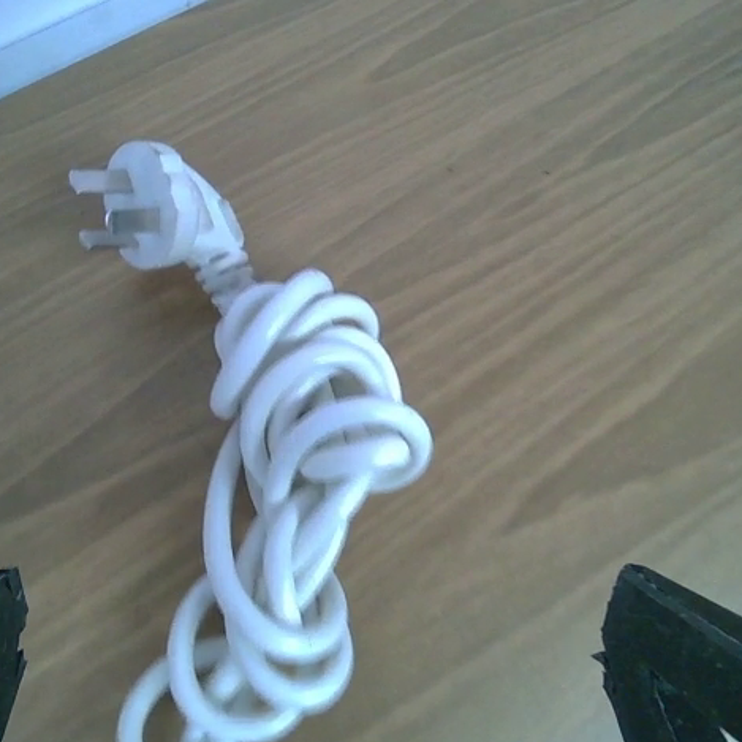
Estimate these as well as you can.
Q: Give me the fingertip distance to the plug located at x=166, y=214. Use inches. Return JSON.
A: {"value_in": 4.5}
